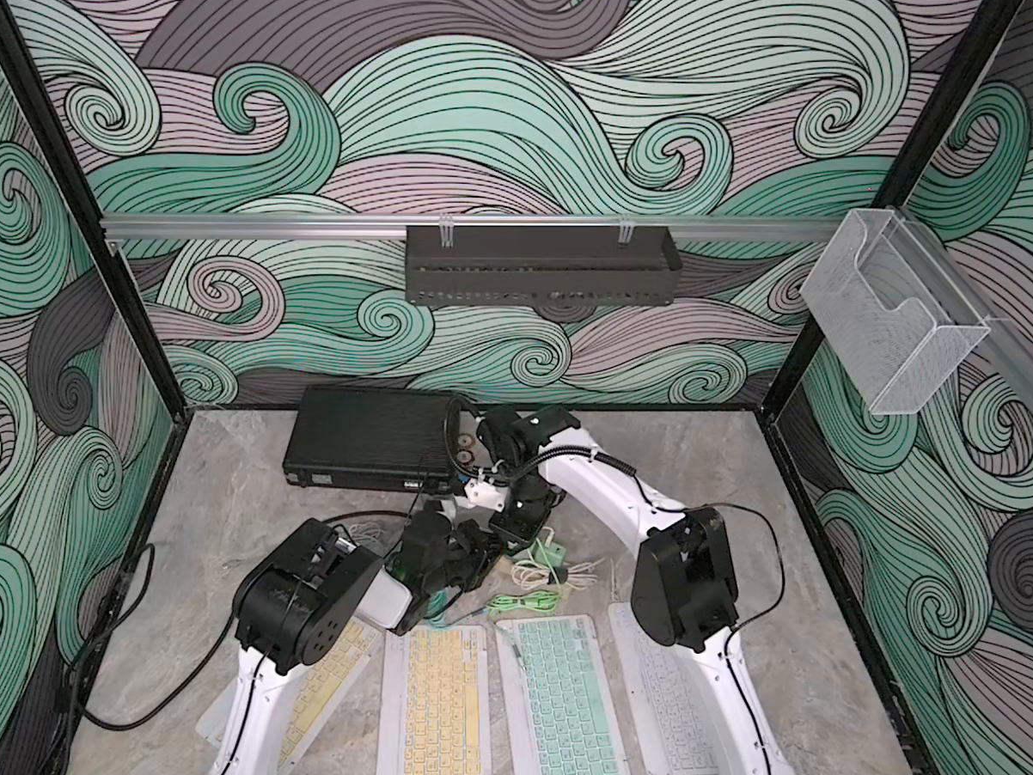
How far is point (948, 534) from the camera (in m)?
0.85
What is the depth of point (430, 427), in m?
1.13
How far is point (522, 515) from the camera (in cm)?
85.7
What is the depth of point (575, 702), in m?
0.87
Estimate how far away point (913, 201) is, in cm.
91.2
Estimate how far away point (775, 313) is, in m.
1.12
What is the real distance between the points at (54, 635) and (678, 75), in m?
1.16
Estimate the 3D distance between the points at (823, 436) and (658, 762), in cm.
67.0
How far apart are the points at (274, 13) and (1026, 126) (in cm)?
91.3
